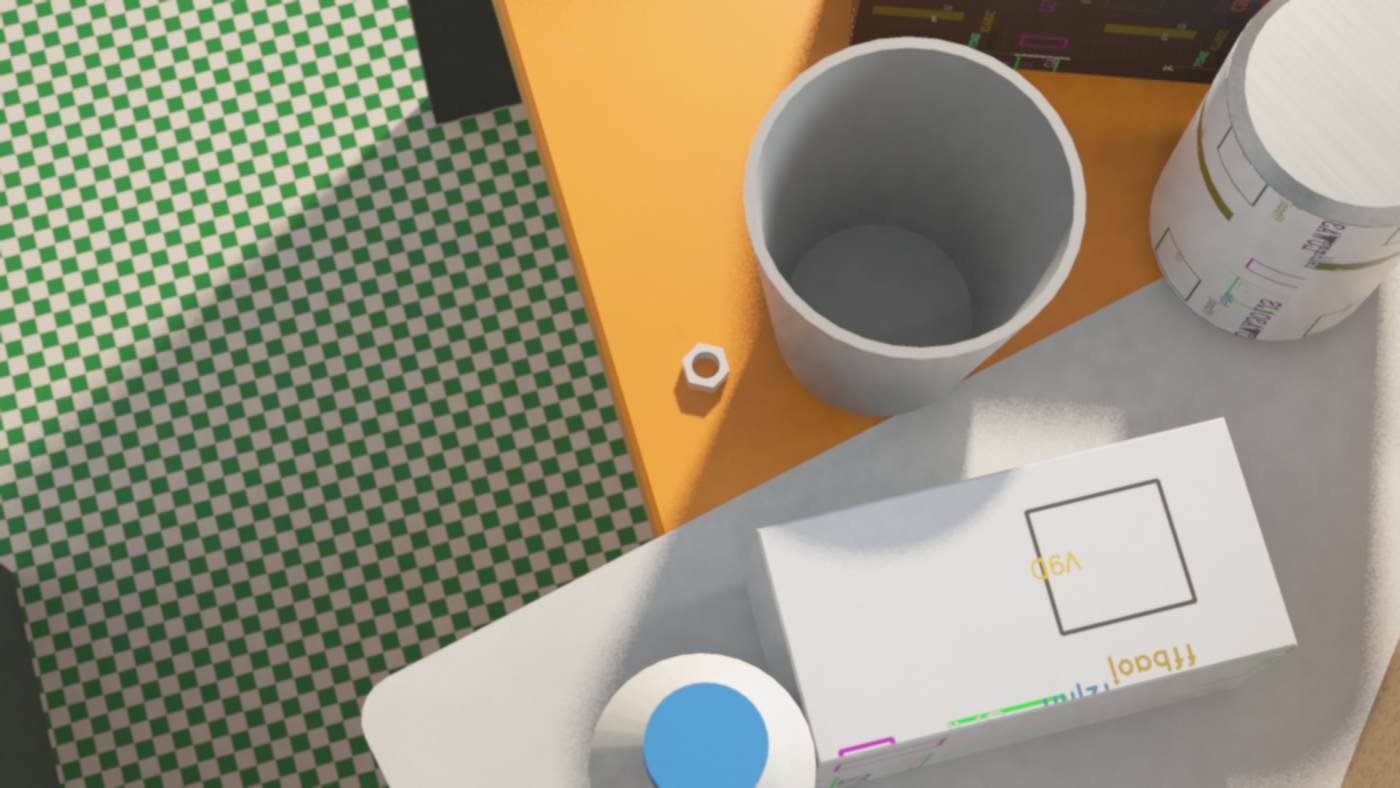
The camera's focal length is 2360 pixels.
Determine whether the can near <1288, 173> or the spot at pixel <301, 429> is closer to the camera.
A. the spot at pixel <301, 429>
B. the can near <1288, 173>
B.

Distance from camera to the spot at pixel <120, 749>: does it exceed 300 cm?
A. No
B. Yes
A.

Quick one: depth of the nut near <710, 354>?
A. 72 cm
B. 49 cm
A.

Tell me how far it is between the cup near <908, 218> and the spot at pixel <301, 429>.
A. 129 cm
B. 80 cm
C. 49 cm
B.

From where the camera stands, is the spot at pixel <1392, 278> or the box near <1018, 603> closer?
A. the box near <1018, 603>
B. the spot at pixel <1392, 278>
A.

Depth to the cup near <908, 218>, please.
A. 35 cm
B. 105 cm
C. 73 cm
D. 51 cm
C.

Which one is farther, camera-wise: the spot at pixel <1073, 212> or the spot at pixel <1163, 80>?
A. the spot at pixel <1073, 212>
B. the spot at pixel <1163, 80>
B.

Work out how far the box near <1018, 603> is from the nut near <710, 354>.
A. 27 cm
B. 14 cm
B.

